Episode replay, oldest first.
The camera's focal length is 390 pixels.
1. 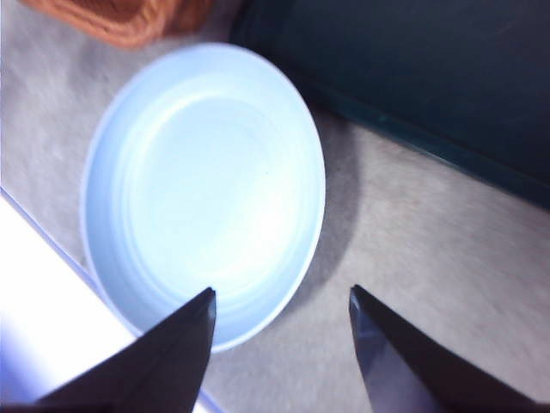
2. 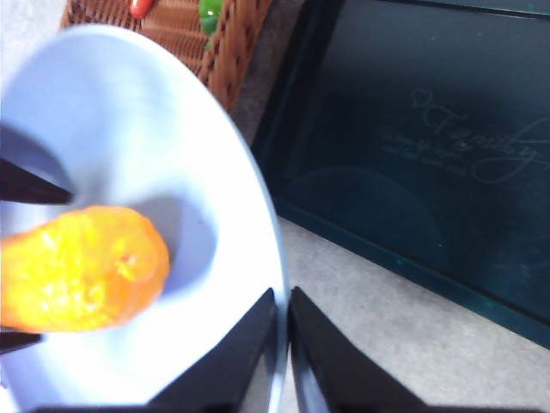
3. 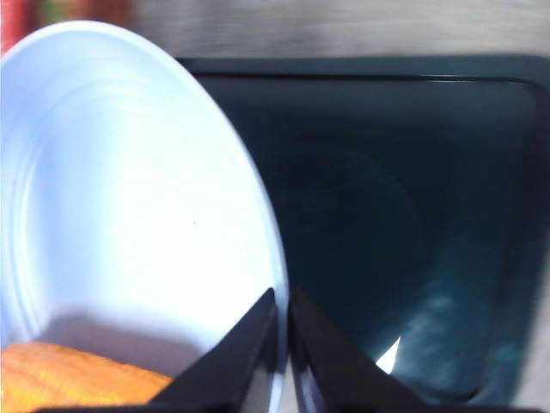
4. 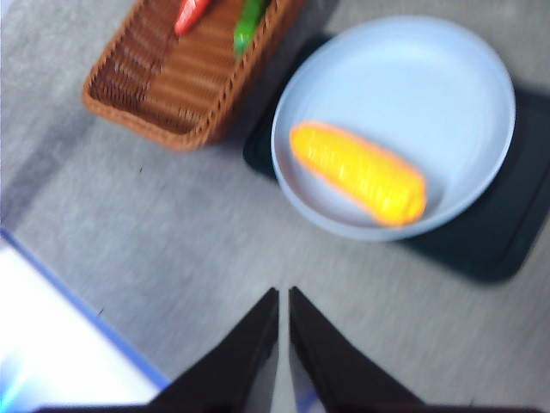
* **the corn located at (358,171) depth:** 304 mm
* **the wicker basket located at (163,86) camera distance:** 476 mm
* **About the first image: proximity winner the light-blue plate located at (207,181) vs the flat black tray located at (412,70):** the flat black tray
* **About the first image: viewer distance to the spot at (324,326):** 229 mm
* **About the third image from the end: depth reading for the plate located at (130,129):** 159 mm
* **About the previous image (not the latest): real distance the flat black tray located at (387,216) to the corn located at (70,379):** 160 mm
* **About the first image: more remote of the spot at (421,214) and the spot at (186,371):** the spot at (421,214)
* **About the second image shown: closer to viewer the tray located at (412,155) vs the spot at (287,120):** the tray located at (412,155)
